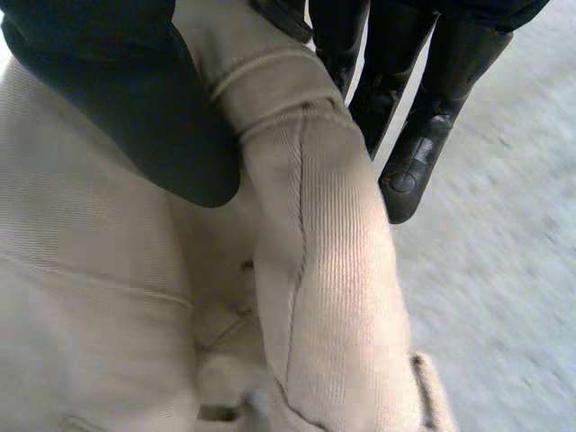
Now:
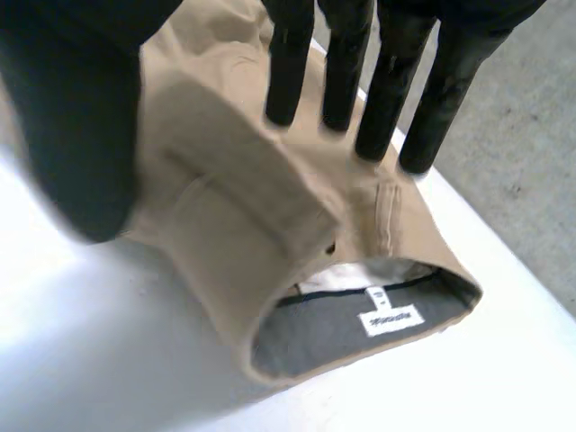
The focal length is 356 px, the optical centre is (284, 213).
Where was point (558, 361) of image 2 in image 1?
out of view
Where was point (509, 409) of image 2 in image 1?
out of view
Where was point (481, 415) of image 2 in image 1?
out of view
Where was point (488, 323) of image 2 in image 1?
out of view
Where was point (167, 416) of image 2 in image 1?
out of view
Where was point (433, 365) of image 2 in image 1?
out of view
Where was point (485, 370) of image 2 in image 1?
out of view
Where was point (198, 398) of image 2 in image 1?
out of view
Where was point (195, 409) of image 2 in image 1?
out of view
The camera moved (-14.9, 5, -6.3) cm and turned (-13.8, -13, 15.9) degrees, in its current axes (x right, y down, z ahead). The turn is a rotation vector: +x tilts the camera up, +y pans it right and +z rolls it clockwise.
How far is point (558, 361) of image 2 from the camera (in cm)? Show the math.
In image 1: out of view, so can't triangulate
Estimated depth ~ 41.4 cm
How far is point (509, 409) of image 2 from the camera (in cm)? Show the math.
In image 1: out of view, so can't triangulate
Estimated depth ~ 28.9 cm
